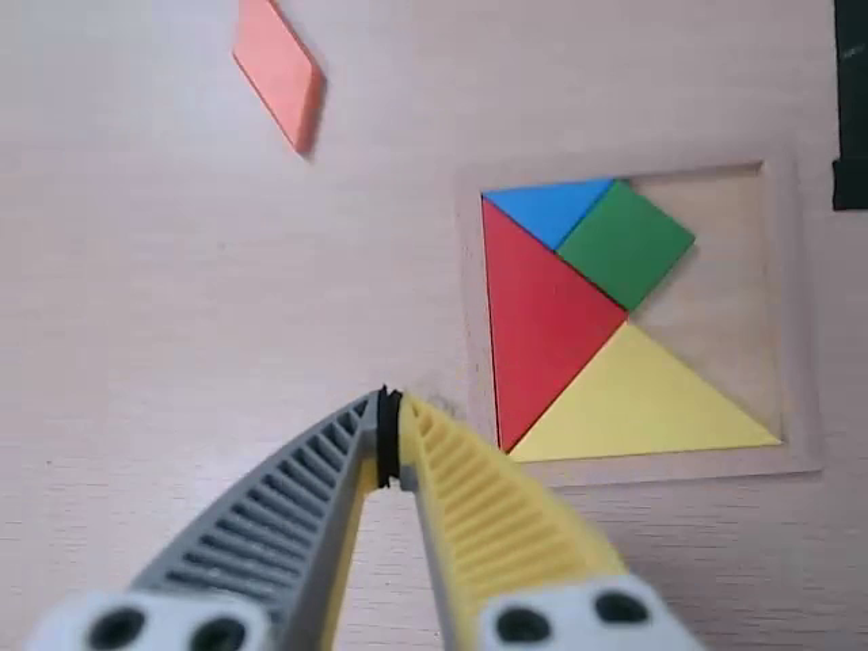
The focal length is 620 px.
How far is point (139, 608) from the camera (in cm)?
7.2
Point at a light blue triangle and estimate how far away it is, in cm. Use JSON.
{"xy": [549, 209], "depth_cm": 23.3}
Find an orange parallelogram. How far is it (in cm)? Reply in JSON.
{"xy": [278, 71], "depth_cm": 24.8}
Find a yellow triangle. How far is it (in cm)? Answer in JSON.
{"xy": [638, 402], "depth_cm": 22.5}
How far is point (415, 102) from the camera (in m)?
0.243
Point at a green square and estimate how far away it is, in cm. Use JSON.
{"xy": [625, 243], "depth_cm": 22.7}
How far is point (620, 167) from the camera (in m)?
0.232
